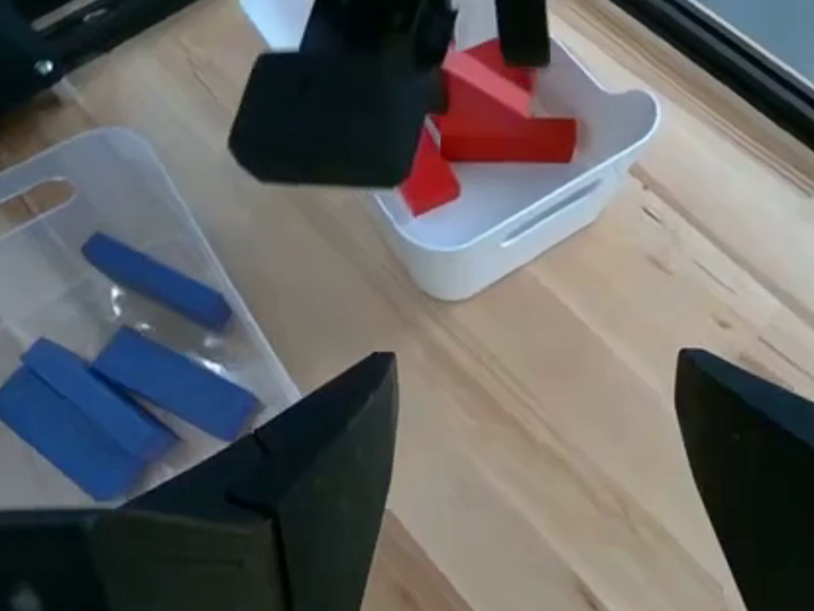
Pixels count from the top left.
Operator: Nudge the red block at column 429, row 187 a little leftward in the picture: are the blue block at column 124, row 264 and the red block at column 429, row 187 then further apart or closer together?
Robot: closer together
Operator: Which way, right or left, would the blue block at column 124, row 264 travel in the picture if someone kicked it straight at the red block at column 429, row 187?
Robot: right
